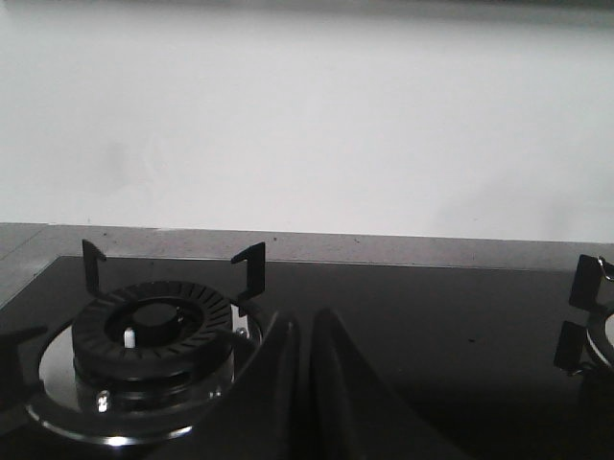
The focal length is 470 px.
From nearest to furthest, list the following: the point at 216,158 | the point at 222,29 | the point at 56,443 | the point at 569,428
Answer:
the point at 56,443, the point at 569,428, the point at 222,29, the point at 216,158

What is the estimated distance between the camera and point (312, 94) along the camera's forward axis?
551 mm

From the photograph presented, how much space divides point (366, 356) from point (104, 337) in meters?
0.189

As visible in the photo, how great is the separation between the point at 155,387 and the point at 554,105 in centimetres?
52.7

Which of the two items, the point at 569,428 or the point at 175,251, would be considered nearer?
the point at 569,428

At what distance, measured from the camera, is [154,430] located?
0.272 meters

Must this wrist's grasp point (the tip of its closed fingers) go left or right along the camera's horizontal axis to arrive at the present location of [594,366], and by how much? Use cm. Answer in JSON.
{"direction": "right", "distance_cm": 22.0}

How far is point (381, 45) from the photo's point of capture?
0.537 meters

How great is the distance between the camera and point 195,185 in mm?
581

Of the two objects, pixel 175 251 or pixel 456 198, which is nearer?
pixel 175 251

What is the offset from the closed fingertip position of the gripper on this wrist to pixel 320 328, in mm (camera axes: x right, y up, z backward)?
(3, 8, 16)

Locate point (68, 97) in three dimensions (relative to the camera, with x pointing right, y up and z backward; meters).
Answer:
(-0.270, 0.129, -0.539)

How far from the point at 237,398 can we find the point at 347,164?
20.36 inches

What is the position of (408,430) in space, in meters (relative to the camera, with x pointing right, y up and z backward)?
(0.014, -0.031, -0.068)

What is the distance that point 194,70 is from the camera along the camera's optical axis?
534 millimetres

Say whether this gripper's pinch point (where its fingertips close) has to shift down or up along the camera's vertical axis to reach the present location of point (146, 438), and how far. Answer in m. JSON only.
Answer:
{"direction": "down", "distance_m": 0.096}

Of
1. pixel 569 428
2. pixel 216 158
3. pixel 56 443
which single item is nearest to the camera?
pixel 56 443

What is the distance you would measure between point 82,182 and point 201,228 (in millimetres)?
150

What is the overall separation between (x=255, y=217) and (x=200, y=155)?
0.332 feet

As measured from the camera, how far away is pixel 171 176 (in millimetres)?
576

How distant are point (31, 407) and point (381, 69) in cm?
45.7

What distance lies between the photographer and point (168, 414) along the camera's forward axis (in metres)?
0.284

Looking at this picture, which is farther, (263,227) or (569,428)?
(263,227)

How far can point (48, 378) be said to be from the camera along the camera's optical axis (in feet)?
1.016

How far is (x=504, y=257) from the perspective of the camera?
1.857 feet

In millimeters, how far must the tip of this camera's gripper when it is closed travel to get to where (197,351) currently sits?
212

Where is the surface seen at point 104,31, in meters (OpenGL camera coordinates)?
(-0.220, 0.195, -0.516)
